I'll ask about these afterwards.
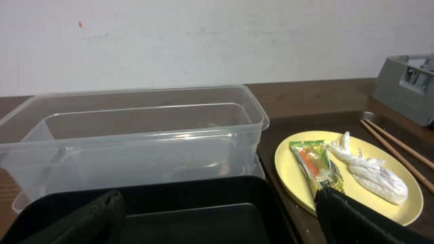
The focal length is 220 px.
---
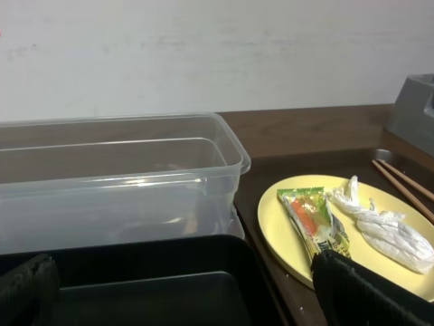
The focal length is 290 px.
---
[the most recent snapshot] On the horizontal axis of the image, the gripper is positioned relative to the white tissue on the left.
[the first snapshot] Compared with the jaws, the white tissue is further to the right in the image.
